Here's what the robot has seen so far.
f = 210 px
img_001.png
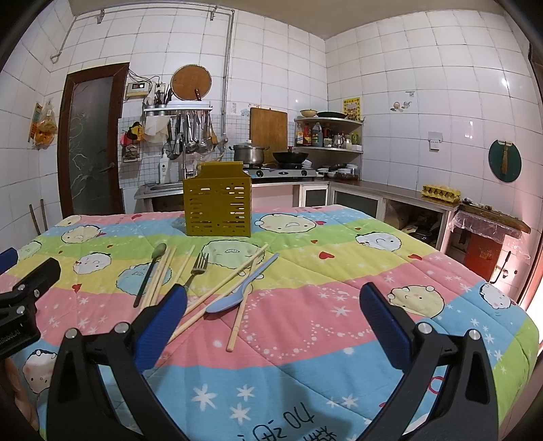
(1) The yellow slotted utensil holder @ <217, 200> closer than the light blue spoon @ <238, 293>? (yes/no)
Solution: no
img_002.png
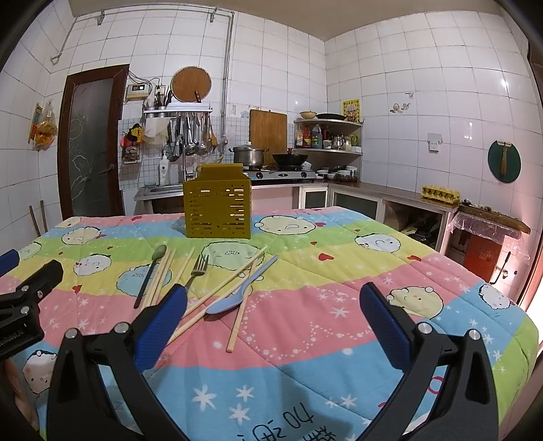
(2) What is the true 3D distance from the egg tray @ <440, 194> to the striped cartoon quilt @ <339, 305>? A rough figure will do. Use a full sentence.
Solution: Measured in 3D, the distance from the egg tray @ <440, 194> to the striped cartoon quilt @ <339, 305> is 1530mm.
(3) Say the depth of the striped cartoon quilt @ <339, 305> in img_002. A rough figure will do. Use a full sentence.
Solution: The striped cartoon quilt @ <339, 305> in img_002 is at a depth of 234mm.
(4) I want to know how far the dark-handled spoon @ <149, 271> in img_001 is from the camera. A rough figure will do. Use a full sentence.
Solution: The dark-handled spoon @ <149, 271> in img_001 is at a depth of 292mm.
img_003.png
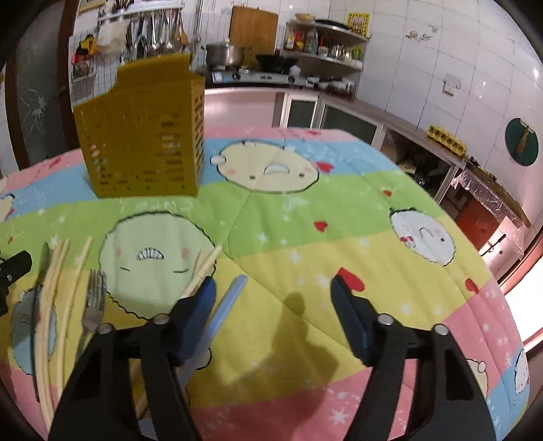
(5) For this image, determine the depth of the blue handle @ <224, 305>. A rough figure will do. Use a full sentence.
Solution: The distance from the camera to the blue handle @ <224, 305> comes out to 133mm.
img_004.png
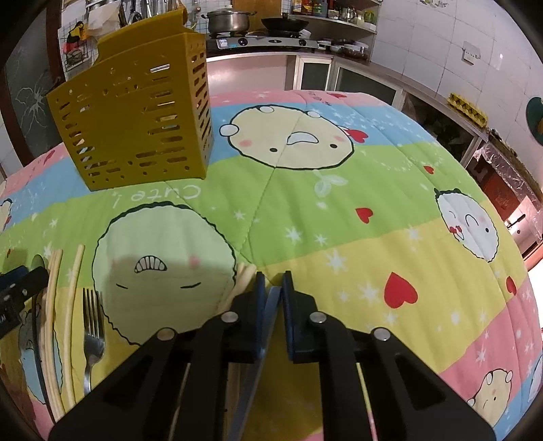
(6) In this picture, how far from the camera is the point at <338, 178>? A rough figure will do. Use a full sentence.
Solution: In this image, the depth of the point at <338, 178> is roughly 178mm.
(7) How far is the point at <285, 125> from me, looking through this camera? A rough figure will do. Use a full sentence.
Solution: The image puts the point at <285, 125> at a depth of 233mm.
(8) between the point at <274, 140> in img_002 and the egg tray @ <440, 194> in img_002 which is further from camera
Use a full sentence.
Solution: Ranking the point at <274, 140> in img_002 and the egg tray @ <440, 194> in img_002 by depth, the farther comes out as the point at <274, 140> in img_002.
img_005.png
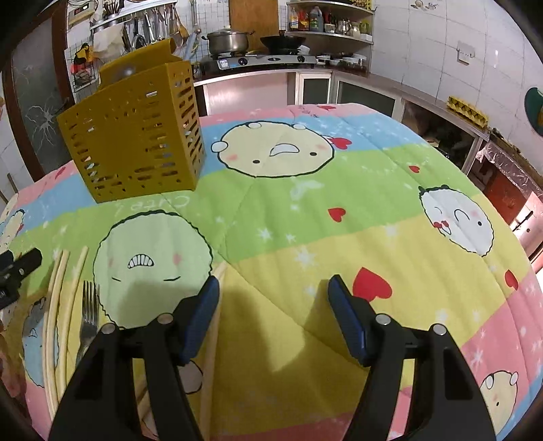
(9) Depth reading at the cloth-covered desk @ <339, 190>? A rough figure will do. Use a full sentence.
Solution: In camera coordinates, the cloth-covered desk @ <339, 190> has a depth of 183mm.
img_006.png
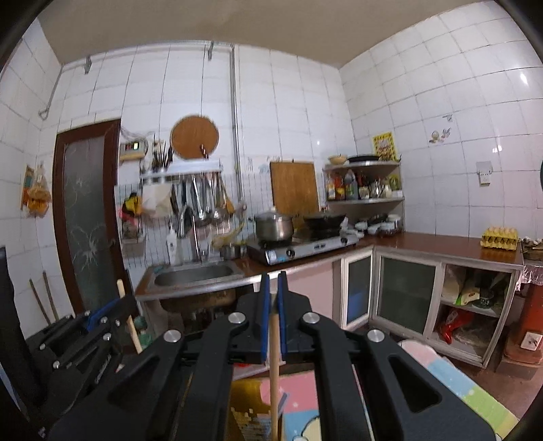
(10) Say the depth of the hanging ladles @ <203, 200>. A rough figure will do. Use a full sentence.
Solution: From the look of it, the hanging ladles @ <203, 200> are 1391mm from the camera.
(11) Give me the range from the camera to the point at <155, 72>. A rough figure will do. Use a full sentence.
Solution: From the look of it, the point at <155, 72> is 1214mm from the camera.
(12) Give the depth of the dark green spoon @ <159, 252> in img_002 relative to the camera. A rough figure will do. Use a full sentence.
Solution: The camera depth at the dark green spoon @ <159, 252> in img_002 is 350mm.
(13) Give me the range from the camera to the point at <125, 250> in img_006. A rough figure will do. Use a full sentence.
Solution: The point at <125, 250> in img_006 has a depth from the camera of 1237mm.
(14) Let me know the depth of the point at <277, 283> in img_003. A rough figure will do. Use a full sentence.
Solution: The distance between the lens and the point at <277, 283> in img_003 is 158mm.
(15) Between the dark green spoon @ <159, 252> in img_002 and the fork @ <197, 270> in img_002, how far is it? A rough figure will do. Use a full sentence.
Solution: Going straight from the fork @ <197, 270> in img_002 to the dark green spoon @ <159, 252> in img_002 covers 98mm.
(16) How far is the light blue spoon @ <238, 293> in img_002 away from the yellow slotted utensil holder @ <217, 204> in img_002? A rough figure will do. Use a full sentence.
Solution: The vector from the light blue spoon @ <238, 293> in img_002 to the yellow slotted utensil holder @ <217, 204> in img_002 has a length of 249mm.
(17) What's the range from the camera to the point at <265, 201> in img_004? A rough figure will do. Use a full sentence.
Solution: From the lens, the point at <265, 201> in img_004 is about 162mm away.
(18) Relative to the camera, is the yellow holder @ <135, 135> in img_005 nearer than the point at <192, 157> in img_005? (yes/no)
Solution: yes
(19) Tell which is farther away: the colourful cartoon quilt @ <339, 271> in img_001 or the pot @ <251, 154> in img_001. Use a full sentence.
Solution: Of the colourful cartoon quilt @ <339, 271> in img_001 and the pot @ <251, 154> in img_001, the more remote from the camera is the pot.
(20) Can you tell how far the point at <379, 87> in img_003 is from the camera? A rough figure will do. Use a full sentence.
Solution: The range from the camera to the point at <379, 87> in img_003 is 1399mm.
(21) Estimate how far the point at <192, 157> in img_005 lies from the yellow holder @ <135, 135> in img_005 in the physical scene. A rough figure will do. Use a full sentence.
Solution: The distance from the yellow holder @ <135, 135> in img_005 to the point at <192, 157> in img_005 is 67mm.
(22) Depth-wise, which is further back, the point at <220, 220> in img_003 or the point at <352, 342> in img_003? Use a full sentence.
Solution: Of the point at <220, 220> in img_003 and the point at <352, 342> in img_003, the more distant from the viewpoint is the point at <220, 220> in img_003.
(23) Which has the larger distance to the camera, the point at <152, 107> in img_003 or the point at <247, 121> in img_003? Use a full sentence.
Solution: Between the point at <152, 107> in img_003 and the point at <247, 121> in img_003, the greater distance from the camera belongs to the point at <247, 121> in img_003.
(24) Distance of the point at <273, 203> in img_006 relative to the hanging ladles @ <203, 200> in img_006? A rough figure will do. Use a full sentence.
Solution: A string stretched from the hanging ladles @ <203, 200> in img_006 to the point at <273, 203> in img_006 would measure 573mm.
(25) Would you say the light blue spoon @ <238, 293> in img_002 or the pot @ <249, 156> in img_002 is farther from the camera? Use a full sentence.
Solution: Of the two, the light blue spoon @ <238, 293> in img_002 and the pot @ <249, 156> in img_002, the farther is the pot.
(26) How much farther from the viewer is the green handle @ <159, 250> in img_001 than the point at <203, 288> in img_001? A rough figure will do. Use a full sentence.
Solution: The depth offset of the green handle @ <159, 250> in img_001 relative to the point at <203, 288> in img_001 is 79mm.
